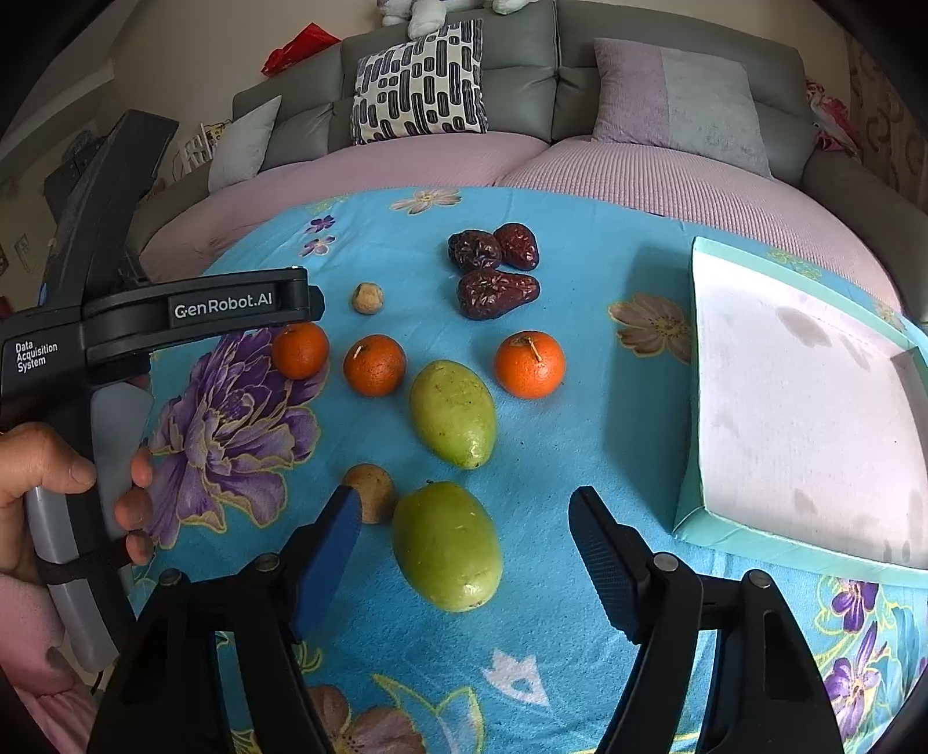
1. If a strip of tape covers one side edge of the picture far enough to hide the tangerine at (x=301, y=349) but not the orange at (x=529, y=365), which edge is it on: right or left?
left
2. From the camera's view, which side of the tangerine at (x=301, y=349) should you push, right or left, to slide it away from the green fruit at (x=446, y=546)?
right
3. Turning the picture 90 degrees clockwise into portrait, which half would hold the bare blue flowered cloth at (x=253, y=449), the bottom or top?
top
